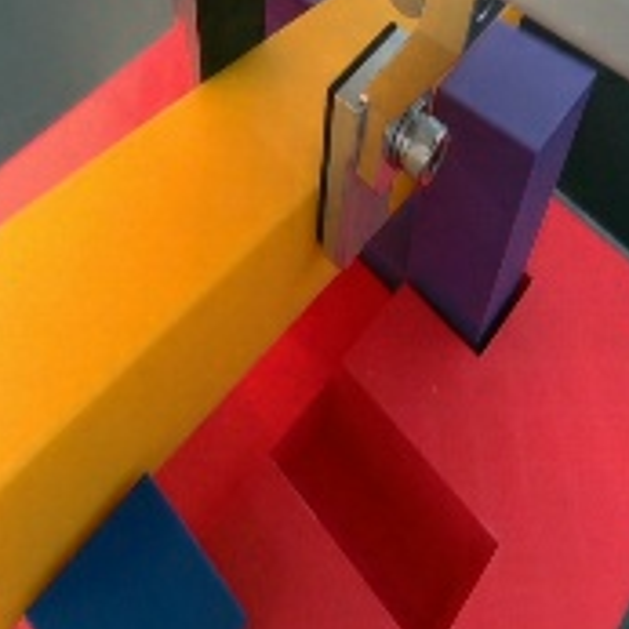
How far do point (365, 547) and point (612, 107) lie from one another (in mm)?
181

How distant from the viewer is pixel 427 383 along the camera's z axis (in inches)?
7.48

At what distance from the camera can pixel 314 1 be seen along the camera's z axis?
0.574ft

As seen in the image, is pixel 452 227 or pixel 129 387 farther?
pixel 452 227

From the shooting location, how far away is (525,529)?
17.4 cm

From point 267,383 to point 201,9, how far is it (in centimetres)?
10.0

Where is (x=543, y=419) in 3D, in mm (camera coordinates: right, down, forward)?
(72, 25, 189)

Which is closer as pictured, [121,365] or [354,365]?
[121,365]

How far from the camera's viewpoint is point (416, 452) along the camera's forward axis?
0.182 metres

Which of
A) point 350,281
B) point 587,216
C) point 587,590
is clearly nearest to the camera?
point 587,590

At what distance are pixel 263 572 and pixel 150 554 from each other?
2.33 inches

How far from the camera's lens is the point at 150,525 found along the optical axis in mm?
111

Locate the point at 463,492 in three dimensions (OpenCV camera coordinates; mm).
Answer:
(44, 40, 177)

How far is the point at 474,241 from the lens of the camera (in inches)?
6.73

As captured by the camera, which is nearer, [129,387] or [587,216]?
[129,387]

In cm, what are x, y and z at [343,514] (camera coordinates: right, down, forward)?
(1.0, 5.5, 21.1)

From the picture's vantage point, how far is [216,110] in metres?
0.130

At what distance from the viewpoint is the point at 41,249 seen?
0.101 meters

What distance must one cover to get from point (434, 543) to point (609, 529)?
0.054 metres

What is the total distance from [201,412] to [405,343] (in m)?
0.089

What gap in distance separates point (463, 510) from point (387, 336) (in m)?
0.047

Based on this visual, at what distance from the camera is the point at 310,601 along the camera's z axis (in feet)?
0.527

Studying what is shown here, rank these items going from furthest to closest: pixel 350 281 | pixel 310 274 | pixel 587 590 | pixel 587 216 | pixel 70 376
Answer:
pixel 587 216 → pixel 350 281 → pixel 587 590 → pixel 310 274 → pixel 70 376
